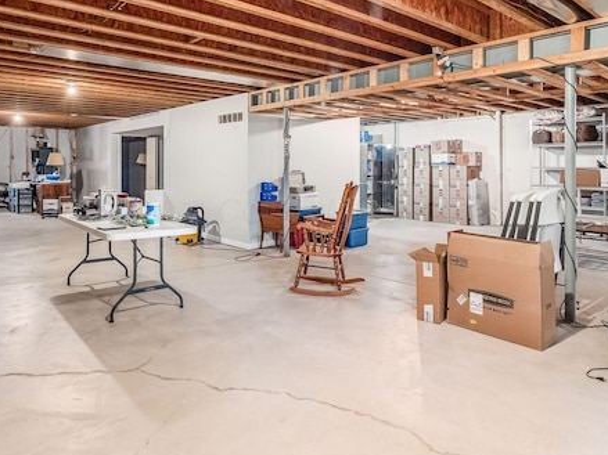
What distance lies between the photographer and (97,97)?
7924mm

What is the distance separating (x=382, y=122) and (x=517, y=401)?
32.9 feet

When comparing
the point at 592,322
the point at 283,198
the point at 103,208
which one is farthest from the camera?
the point at 283,198

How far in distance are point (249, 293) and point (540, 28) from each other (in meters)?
3.50

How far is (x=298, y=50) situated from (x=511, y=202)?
258 cm

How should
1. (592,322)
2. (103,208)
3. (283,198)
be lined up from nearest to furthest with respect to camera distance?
(592,322) < (103,208) < (283,198)

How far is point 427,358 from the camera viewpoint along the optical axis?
3.08m

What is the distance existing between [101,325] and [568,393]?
3.28 metres

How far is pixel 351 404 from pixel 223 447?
0.72 metres

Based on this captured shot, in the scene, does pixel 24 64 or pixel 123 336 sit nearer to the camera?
pixel 123 336

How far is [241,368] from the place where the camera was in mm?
2928

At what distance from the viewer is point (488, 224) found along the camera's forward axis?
385 inches

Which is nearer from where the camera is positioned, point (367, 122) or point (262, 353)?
point (262, 353)

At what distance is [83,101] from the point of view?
852cm

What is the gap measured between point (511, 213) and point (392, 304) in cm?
137

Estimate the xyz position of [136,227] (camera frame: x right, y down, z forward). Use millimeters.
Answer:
(-1434, -4, 3950)

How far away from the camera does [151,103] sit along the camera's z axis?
335 inches

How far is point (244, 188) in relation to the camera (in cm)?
717

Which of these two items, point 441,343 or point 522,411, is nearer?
point 522,411

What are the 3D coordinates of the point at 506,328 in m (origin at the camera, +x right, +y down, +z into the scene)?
(1.47, 0.73, 3.38)

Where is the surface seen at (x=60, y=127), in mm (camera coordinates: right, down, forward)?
(-7880, -3239, 14805)

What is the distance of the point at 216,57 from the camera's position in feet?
16.5

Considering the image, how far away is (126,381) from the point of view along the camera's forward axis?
276 centimetres
